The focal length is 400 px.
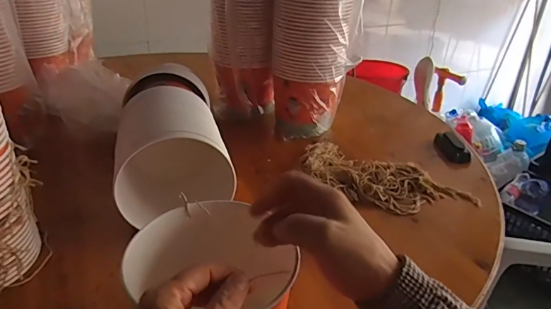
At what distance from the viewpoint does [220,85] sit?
0.995m

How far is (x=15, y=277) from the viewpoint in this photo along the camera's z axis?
0.497m

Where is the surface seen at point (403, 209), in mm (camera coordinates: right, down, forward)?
(213, 92, 676)

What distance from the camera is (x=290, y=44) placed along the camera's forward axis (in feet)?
2.714

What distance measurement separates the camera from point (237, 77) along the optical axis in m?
0.903

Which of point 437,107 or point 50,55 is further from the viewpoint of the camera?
point 437,107

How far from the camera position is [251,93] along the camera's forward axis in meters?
0.947

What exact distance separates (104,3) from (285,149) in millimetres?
1053

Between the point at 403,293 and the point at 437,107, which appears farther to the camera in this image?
the point at 437,107

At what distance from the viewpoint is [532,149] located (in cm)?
208.0

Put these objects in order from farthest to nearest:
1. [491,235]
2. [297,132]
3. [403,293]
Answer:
[297,132] → [491,235] → [403,293]

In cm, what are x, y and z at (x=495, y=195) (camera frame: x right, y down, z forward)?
(41.0, 7.7, 75.3)

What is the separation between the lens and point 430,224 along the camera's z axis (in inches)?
25.46

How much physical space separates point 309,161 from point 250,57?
0.936 ft

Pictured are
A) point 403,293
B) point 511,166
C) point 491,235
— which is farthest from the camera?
point 511,166

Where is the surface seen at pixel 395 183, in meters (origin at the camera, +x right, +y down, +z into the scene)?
(0.217, 0.052, 0.730)

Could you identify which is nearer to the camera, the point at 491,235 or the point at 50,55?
the point at 491,235

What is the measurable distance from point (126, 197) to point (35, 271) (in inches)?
5.70

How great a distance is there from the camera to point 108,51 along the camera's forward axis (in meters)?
1.573

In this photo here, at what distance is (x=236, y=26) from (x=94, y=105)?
0.328 meters

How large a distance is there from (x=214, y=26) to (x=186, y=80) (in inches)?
7.61

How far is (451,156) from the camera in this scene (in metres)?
0.859

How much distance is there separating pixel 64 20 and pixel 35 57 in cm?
12.1
